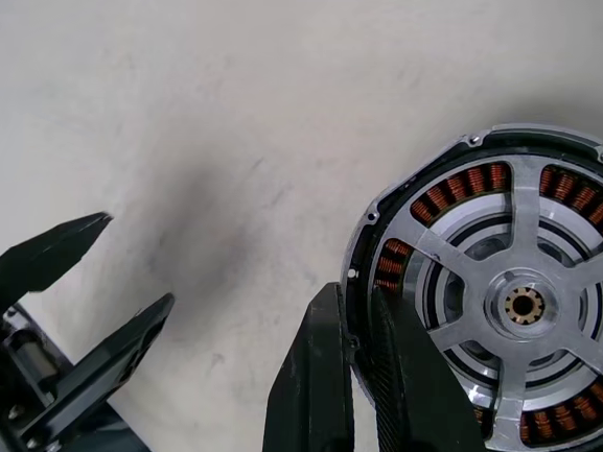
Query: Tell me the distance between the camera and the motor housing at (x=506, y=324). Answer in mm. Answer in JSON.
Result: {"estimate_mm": 90}
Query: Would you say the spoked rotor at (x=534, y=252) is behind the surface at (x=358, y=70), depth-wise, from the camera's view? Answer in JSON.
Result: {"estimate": false}
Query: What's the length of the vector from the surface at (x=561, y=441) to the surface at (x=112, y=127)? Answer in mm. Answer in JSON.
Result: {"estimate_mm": 254}
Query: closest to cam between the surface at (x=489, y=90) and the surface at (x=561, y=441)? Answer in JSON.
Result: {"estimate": "surface at (x=561, y=441)"}
